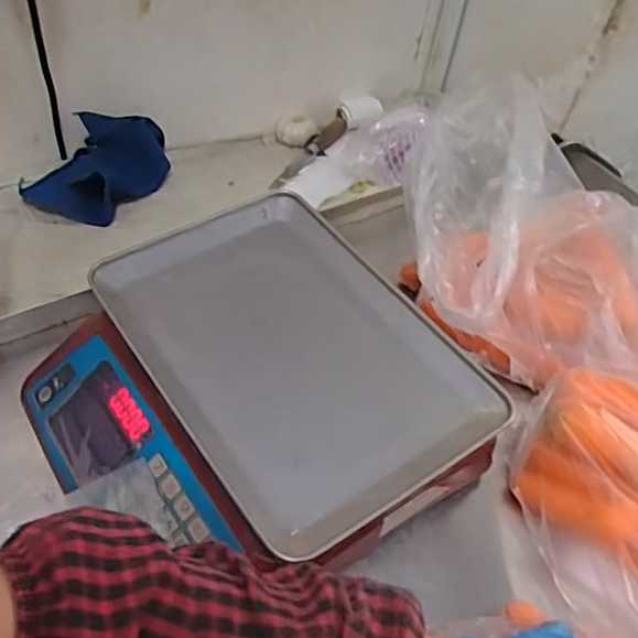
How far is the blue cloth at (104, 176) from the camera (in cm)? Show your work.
Opposite edges: (19, 186), (162, 186)
Physical span ~ 19.2 cm
Apparent span = 162 - 19 = 143 px
Focal length ~ 660 px
Distance from the camera = focal length * physical span / apparent span = 660 * 19.2 / 143 = 88.6 cm
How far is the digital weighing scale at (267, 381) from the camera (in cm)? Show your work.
Opposite edges: (97, 265), (385, 533)
Physical span ~ 35.7 cm
Apparent span = sqrt((385 - 97)**2 + (533 - 265)**2) = 393 px
Distance from the camera = focal length * physical span / apparent span = 660 * 35.7 / 393 = 60.0 cm
